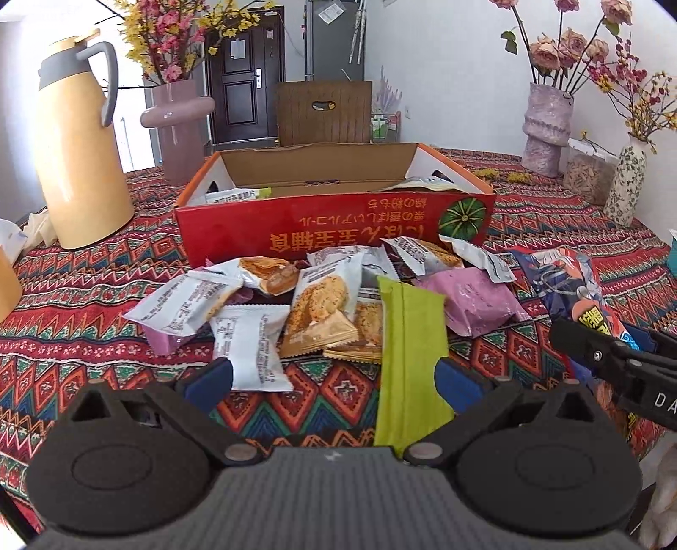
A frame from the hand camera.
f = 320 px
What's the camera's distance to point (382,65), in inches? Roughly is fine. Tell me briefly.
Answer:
Seen from the camera, point (382,65) lies at a depth of 82in.
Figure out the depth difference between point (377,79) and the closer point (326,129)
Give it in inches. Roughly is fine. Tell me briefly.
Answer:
Depth-wise, point (377,79) exceeds point (326,129) by 43in.
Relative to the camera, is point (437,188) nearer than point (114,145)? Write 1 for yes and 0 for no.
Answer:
1
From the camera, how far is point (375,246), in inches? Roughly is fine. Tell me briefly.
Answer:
Seen from the camera, point (375,246) lies at a depth of 12in.
